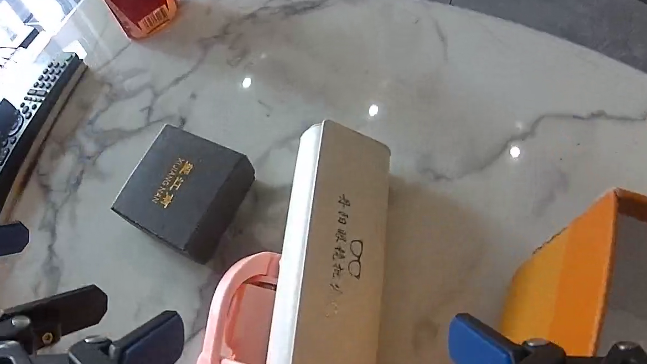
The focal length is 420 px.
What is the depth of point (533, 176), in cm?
25.9
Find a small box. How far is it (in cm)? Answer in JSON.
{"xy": [185, 192], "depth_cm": 25.3}
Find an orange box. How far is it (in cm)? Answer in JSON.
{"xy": [636, 270], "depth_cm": 15.5}
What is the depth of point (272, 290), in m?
0.229
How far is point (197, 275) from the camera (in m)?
0.267
